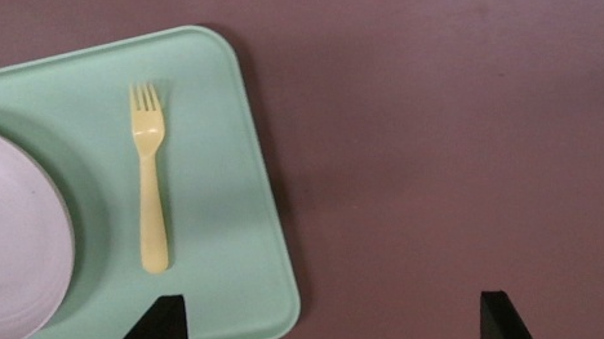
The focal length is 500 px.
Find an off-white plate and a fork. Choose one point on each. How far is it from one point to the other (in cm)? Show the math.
Off-white plate: at (12, 237), depth ≈ 40.6 cm
Fork: at (147, 115), depth ≈ 38.9 cm
Offset across the image ≈ 15.6 cm
Depth offset = 40.6 - 38.9 = 1.7 cm
Distance = sqrt(offset across the image^2 + depth offset^2) = sqrt(15.6^2 + 1.7^2) = 15.7 cm
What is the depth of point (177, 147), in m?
0.395
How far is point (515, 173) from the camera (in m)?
0.399
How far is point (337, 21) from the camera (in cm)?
37.9
